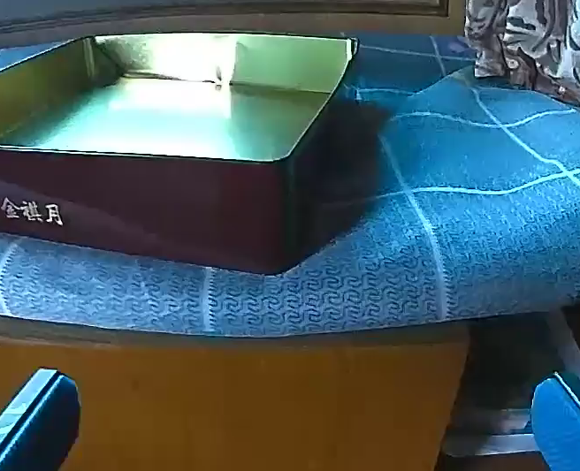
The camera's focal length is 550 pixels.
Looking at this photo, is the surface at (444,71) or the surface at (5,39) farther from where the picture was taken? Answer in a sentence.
Of the surface at (444,71) and the surface at (5,39), the one farther from the camera is the surface at (5,39).
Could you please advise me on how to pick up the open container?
Grip one of its side walls firmly from above and lift slowly, keeping it level.
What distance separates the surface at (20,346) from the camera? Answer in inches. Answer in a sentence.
Measured from the camera, the surface at (20,346) is 10 inches away.
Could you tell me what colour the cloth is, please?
Blue with pale lines
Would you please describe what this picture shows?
An open, empty tin with a shiny inside rests on a patterned cloth, with two gripper fingers showing at the lower edges and patterned fabric at the top right.
